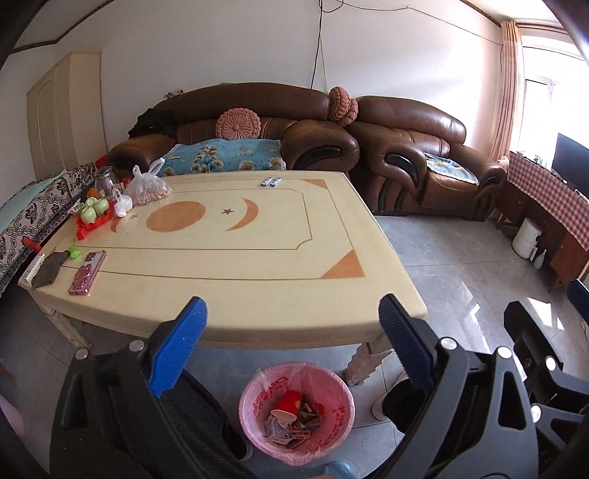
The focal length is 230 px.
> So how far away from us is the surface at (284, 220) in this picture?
0.648 metres
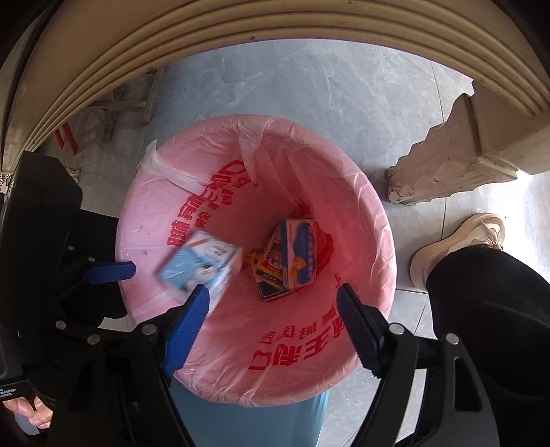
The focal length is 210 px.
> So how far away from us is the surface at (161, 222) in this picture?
0.224 metres
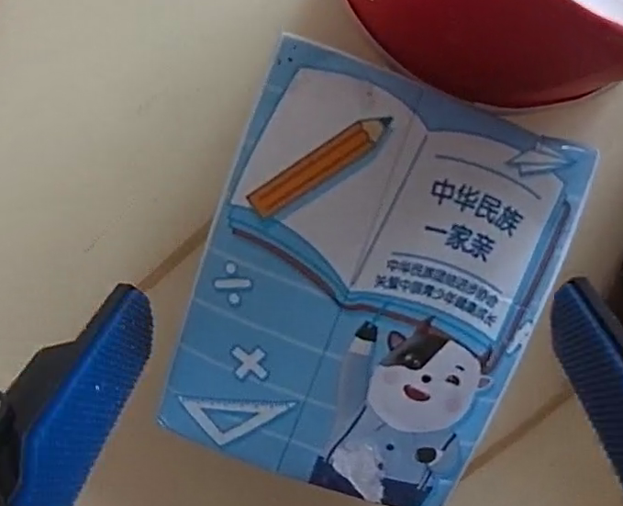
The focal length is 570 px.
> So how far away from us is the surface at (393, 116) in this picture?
0.093 metres
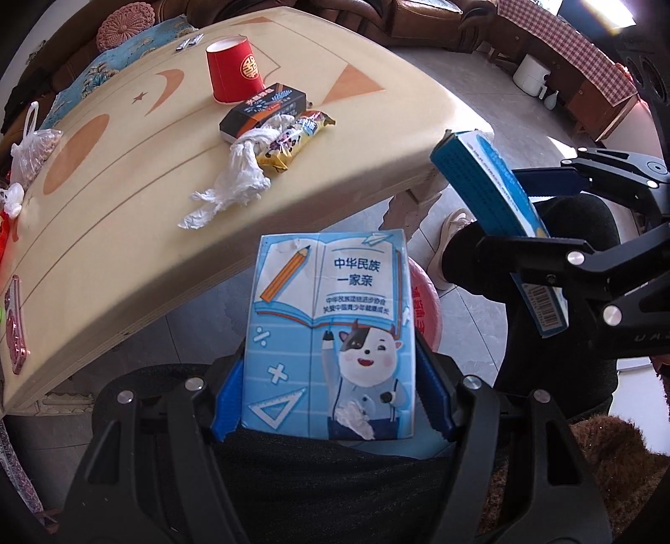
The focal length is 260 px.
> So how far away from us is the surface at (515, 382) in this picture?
0.257 metres
